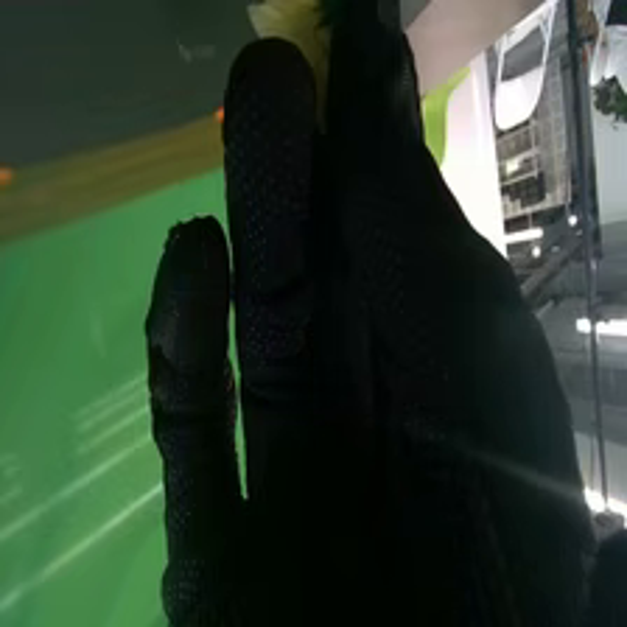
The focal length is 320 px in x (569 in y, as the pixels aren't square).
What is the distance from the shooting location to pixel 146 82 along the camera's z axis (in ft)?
0.618

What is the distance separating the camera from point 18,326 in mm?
314

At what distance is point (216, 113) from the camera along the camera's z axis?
10.18 inches

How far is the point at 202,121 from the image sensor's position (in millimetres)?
261

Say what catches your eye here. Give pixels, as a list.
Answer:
- yellow bloom (289, 20)

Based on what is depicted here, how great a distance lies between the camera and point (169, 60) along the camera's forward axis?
0.180 m

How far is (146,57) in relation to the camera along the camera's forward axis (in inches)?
6.71

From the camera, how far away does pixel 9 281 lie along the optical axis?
0.308 meters

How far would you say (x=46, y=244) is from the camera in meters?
0.321
